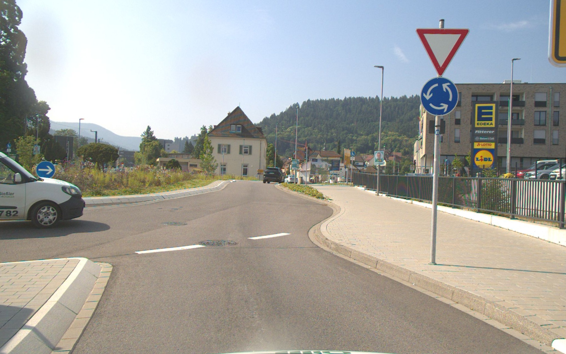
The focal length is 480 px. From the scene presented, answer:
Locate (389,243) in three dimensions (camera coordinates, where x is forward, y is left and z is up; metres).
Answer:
(9.60, -2.05, -1.33)

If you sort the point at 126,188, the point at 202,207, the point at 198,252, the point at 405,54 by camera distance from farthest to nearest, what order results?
the point at 126,188 → the point at 202,207 → the point at 198,252 → the point at 405,54

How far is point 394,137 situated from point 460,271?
2251mm

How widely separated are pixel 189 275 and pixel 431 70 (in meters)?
4.93

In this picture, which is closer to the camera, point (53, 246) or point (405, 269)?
point (405, 269)

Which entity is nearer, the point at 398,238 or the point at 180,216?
the point at 398,238

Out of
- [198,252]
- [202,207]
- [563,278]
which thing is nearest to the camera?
[563,278]

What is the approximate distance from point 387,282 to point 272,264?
1939mm

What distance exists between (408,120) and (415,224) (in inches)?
237

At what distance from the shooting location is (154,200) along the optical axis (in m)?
18.1

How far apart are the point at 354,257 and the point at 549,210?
535cm

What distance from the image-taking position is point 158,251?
28.1 feet

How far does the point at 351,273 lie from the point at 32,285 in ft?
13.8

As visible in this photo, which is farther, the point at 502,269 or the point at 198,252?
the point at 198,252

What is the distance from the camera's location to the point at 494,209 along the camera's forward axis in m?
13.6

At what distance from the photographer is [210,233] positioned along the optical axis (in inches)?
430

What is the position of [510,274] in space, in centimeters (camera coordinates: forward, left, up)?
(670, -314, -135)

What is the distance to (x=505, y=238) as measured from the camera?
10450 millimetres

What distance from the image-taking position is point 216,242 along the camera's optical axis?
9.80 meters

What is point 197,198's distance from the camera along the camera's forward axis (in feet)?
66.5

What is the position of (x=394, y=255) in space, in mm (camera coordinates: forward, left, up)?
(8080, -1823, -1321)

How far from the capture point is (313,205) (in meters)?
20.5

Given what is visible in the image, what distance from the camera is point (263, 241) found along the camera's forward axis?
1009 cm
